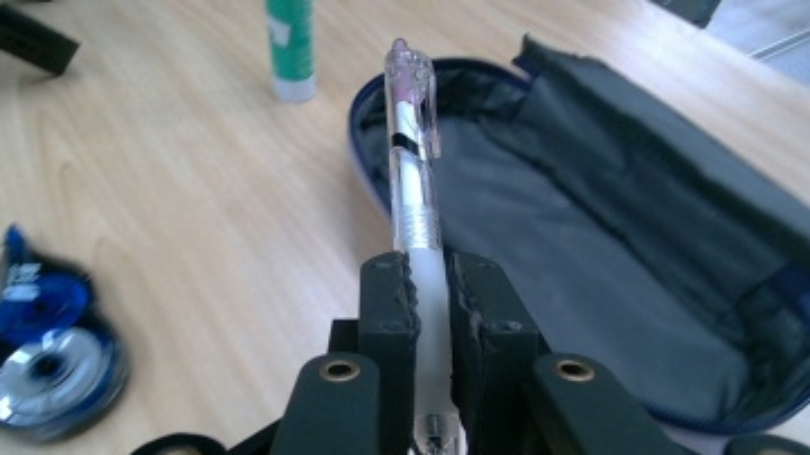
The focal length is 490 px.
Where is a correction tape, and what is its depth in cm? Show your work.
Location: (50, 375)
Endpoints: (34, 439), (75, 266)
Size in pixels = √((75 − 34)² + (439 − 266)²) = 178 px
Real size ≈ 6.8 cm
Depth = focal length × real size / size in pixels = 490 × 6.8 / 178 = 18.7 cm
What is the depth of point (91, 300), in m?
0.191
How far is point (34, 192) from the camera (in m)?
0.237
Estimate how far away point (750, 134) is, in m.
0.318
